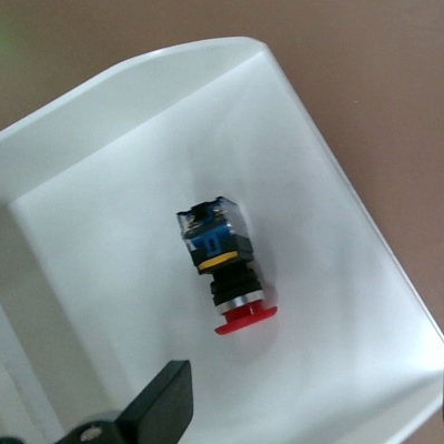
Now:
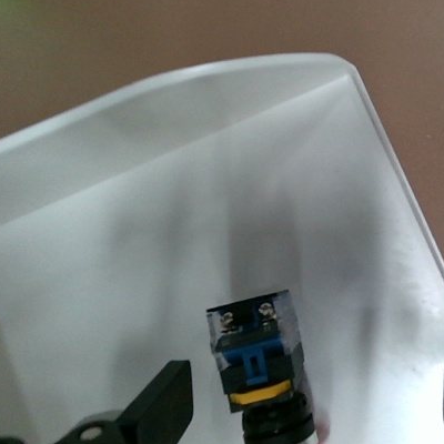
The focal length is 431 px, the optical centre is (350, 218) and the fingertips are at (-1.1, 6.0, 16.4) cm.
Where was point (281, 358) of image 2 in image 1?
[228, 237]
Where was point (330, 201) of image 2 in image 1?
[260, 140]
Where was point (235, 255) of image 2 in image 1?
[197, 184]
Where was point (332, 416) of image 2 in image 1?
[277, 286]
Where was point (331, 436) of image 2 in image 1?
[278, 300]
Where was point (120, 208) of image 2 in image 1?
[109, 169]
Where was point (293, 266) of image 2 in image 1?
[238, 187]
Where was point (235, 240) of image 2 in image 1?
[196, 174]
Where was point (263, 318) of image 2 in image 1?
[215, 214]
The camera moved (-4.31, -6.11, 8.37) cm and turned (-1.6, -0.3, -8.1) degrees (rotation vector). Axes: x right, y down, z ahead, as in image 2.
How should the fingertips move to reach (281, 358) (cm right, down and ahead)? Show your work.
Same point in image 1: (228, 237)
Lens distortion: small
Corrected for the turn = (228, 237) rotated by (1.6, 0.3, 8.1) degrees = (230, 208)
Shift in y = 208 - 358 = -150 px
Pixels from centre = 208 - 218 = -10 px
Depth = (focal length × move down - pixels from centre × move ahead) / shift = (431 × (-6.11) - (-10) × 8.37) / (-150) = (-2633.41 - (-83.7)) / (-150) = -2549.71 / (-150) = 17.0 cm
Right of the camera = (x - centre x) × depth / focal length = (281 - 350) × 17.0 / 431 = -2.7 cm
Down from the camera = (y - centre y) × depth / focal length = (358 - 218) × 17.0 / 431 = 5.5 cm
From the fingertips = (right, down, depth) - fingertips = (-2.7, 5.5, 17.0) - (-1.1, 6.0, 16.4) = (-1.6, -0.5, 0.6) cm
Is that point where the fingertips would close? maybe
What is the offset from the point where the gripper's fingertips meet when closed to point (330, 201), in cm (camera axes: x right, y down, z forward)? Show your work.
Same point in image 1: (260, 140)
Lens distortion: small
Corrected for the turn = (260, 140) rotated by (1.6, 0.3, 8.1) degrees = (275, 116)
Shift in y = 116 - 201 = -85 px
Pixels from centre = 116 - 218 = -102 px
Depth = (focal length × move down - pixels from centre × move ahead) / shift = (431 × (-6.11) - (-102) × 8.37) / (-85) = (-2633.41 - (-853.74)) / (-85) = -1779.67 / (-85) = 20.9 cm
Right of the camera = (x - centre x) × depth / focal length = (330 - 350) × 20.9 / 431 = -1.0 cm
Down from the camera = (y - centre y) × depth / focal length = (201 - 218) × 20.9 / 431 = -0.8 cm
From the fingertips = (right, down, depth) - fingertips = (-1.0, -0.8, 20.9) - (-1.1, 6.0, 16.4) = (0.1, -6.8, 4.5) cm
Is that point where the fingertips would close? no
